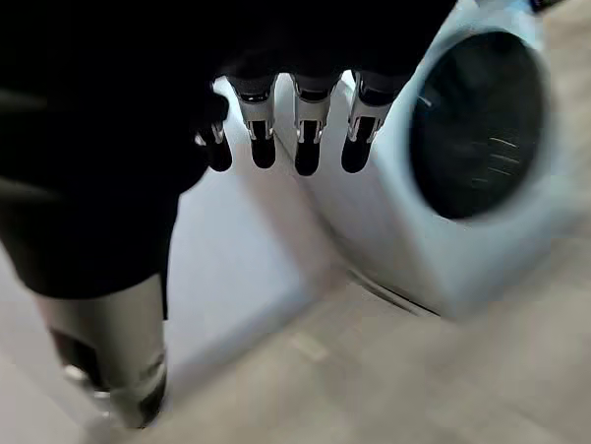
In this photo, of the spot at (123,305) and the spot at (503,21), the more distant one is the spot at (503,21).
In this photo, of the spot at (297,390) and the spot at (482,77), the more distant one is the spot at (297,390).
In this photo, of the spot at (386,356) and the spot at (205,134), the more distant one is the spot at (386,356).
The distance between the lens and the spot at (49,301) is 68 millimeters.
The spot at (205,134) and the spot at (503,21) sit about 969 millimeters from each other.
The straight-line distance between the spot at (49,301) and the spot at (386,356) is 923 millimeters.
